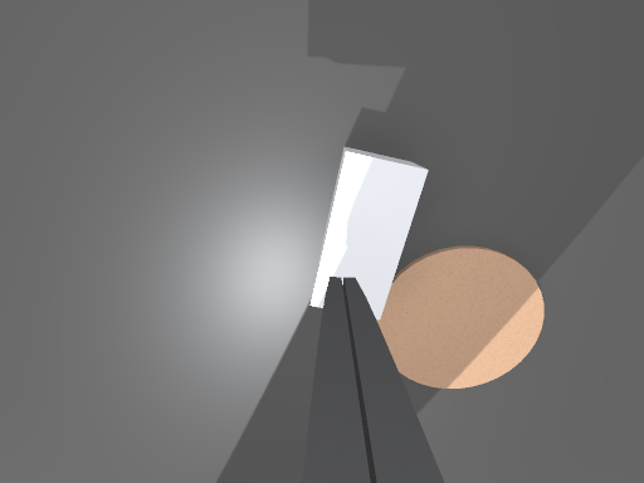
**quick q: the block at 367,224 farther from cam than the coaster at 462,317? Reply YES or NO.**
NO

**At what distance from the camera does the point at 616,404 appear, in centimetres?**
It's about 22.2 cm away.

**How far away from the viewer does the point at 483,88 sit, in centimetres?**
The depth is 16.1 cm.

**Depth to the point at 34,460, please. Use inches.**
10.6 in from the camera.

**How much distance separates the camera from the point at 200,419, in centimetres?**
It's about 24.4 cm away.

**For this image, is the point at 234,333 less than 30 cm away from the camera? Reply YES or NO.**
YES

